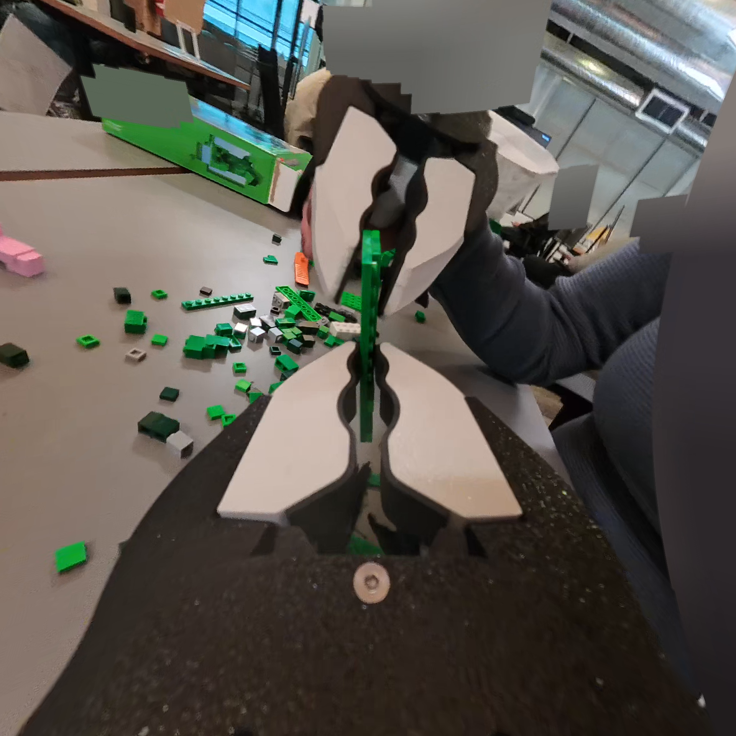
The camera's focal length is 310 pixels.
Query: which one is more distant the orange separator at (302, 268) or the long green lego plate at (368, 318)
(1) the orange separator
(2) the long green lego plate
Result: (1)
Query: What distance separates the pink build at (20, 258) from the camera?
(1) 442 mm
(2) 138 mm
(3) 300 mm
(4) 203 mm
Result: (4)
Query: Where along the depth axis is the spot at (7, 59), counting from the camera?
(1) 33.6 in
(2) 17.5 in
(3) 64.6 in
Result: (3)
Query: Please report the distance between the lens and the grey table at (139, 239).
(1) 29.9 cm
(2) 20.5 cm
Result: (1)
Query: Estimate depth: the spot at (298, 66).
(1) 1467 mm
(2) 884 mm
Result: (1)
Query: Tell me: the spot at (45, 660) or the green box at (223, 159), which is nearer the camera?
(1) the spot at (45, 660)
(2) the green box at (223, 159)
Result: (1)
